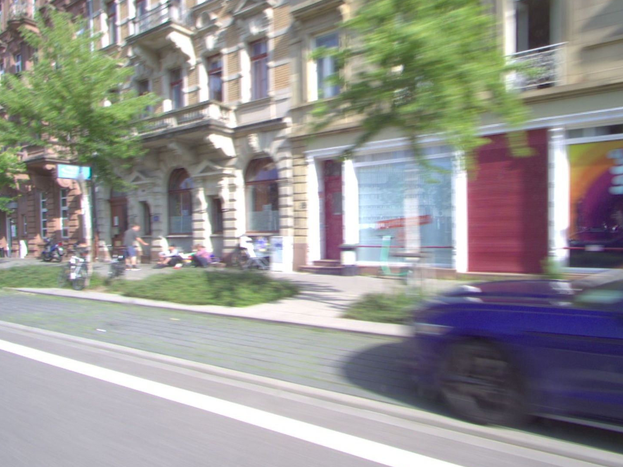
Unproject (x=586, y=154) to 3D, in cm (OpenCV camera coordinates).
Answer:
(631, -176, 936)

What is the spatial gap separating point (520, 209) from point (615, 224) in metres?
2.00

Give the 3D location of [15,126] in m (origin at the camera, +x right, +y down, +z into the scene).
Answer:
(-7.77, -2.71, 11.83)

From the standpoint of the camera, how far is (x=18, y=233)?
26868 mm

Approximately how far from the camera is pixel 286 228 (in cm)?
1434

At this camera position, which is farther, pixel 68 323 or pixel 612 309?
pixel 68 323

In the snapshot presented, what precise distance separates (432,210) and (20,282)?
1224cm

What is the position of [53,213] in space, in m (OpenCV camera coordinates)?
(-14.00, -1.02, 24.23)

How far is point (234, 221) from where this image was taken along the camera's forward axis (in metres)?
15.8

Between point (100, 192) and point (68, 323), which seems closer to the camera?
point (68, 323)

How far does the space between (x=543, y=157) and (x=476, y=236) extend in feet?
7.91

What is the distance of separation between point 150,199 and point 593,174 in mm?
16205

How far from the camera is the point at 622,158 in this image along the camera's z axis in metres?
8.94

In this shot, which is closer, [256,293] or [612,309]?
[612,309]

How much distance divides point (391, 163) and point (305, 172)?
3004 millimetres

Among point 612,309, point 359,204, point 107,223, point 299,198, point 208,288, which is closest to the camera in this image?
point 612,309

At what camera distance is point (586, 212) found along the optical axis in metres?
9.39

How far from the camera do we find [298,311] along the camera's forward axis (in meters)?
7.59

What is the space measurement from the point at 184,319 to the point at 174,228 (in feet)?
38.4

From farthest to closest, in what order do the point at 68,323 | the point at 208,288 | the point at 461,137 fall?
1. the point at 208,288
2. the point at 68,323
3. the point at 461,137

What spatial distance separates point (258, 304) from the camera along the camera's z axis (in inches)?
335

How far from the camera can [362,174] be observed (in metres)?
13.0

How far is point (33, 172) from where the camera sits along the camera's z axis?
23.7 meters
